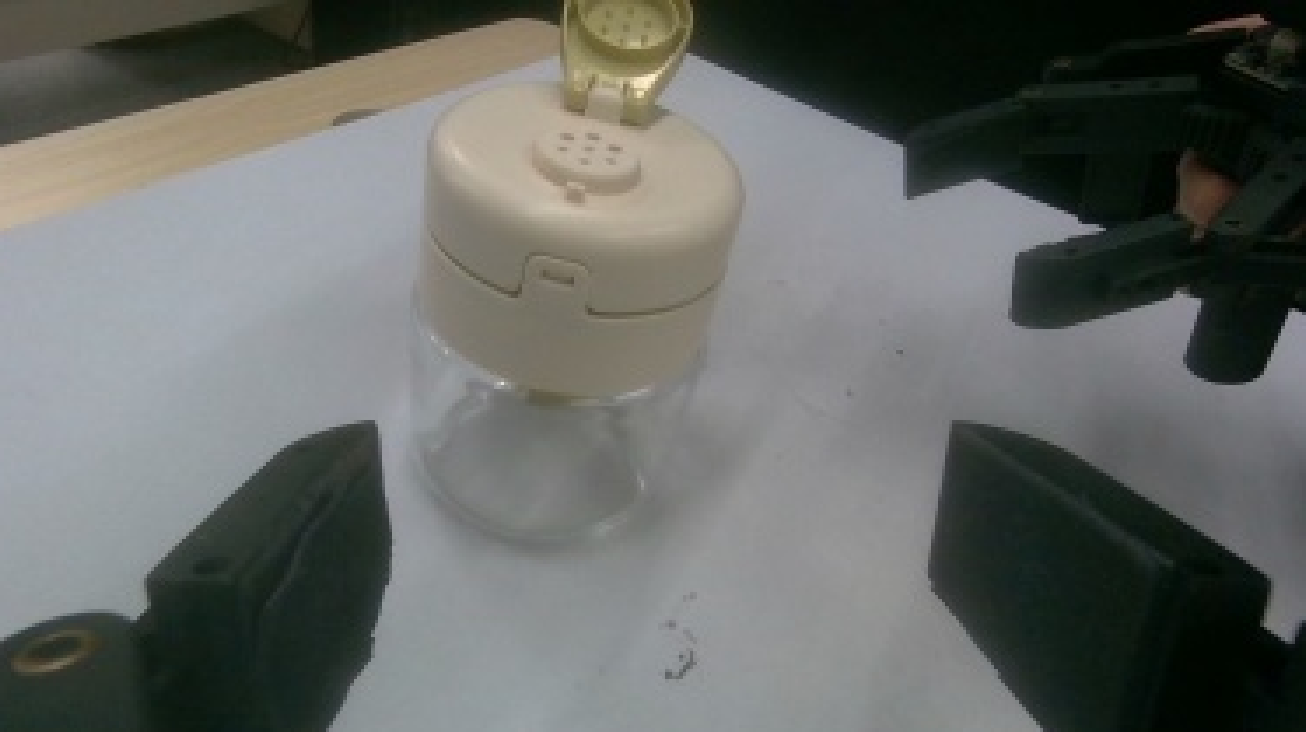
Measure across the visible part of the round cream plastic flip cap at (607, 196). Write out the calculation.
Actual size ≈ 7.2 cm
Edges: (430, 183), (740, 207)
Size in the image = √((740 − 430)² + (207 − 183)²) = 311 px
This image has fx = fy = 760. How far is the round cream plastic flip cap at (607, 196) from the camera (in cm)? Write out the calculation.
Depth = focal length × actual size ÷ size in the image = 760 × 7.2 ÷ 311 = 17.6 cm
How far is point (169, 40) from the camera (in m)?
1.930
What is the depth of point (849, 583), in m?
0.250
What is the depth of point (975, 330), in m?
0.371
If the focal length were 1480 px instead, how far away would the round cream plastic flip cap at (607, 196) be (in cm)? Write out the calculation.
Depth = focal length × actual size ÷ size in the image = 1480 × 7.2 ÷ 311 = 34.3 cm
